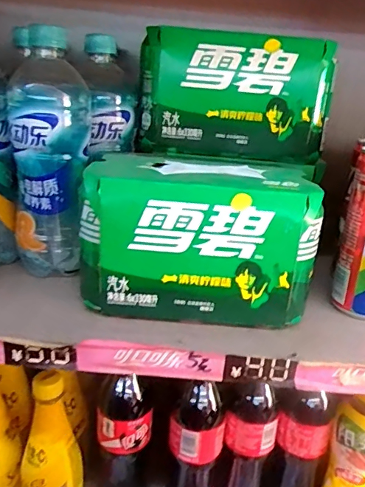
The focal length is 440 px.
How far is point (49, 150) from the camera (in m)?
0.378
